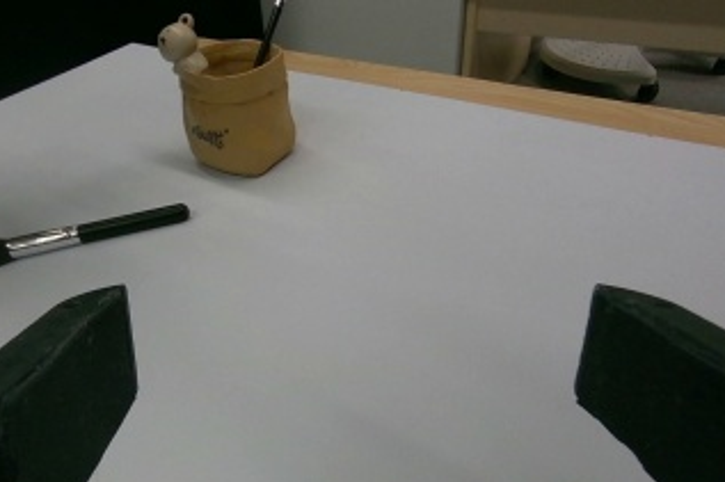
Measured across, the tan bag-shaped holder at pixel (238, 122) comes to 3.1 in.
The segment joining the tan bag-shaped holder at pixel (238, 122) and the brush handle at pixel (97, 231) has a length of 4.8 in.
